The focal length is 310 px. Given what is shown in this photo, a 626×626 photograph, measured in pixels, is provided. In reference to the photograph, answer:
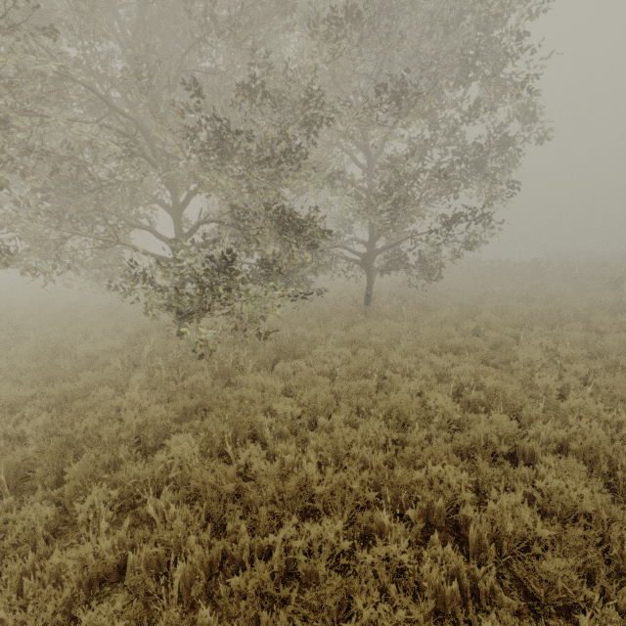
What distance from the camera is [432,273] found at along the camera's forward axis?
1484 centimetres

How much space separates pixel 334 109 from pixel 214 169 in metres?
3.99

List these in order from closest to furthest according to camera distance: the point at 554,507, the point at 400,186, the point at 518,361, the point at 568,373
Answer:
the point at 554,507
the point at 568,373
the point at 518,361
the point at 400,186

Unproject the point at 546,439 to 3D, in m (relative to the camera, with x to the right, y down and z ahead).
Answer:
(3.59, 1.95, 4.82)

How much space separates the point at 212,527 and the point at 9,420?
4.88 meters

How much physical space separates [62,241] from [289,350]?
6.45 meters

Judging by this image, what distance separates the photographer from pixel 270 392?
21.0 feet

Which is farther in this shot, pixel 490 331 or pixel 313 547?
pixel 490 331

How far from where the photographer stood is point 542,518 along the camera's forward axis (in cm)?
374

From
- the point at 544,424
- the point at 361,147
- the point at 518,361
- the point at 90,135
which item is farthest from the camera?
the point at 361,147

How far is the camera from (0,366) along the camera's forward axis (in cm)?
805

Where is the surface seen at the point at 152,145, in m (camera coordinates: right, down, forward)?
(-4.27, -4.45, 8.30)

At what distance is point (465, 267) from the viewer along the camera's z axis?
27688 mm

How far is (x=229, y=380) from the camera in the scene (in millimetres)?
7230

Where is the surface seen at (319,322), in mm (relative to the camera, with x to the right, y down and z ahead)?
(253, 370, 12469)

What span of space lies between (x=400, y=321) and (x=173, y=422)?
8.54 metres

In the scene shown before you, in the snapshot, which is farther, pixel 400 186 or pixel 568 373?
pixel 400 186

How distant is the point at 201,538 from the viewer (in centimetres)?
331

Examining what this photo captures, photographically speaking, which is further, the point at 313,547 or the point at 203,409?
the point at 203,409

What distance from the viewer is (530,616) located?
9.07 ft

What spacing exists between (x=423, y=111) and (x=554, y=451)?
30.7ft

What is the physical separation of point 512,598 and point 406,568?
1004 mm

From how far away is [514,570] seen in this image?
285cm
